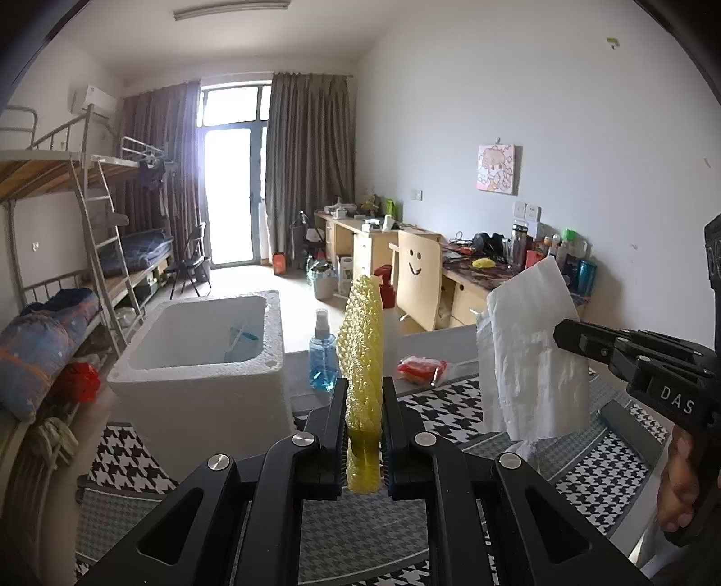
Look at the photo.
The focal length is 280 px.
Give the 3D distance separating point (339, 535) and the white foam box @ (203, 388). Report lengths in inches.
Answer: ~7.2 inches
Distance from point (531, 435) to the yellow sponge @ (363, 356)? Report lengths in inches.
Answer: Roughly 5.1 inches in a straight line.
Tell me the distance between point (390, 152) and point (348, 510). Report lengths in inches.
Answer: Around 108.0 inches.
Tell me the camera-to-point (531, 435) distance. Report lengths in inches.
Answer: Around 5.6 inches.
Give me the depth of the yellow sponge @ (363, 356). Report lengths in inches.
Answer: Depth: 4.3 inches.
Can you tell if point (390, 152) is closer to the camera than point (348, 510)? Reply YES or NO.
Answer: NO.
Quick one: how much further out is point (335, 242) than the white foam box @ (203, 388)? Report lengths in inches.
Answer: 90.2 inches.
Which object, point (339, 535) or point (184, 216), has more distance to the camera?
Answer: Point (184, 216) is further.
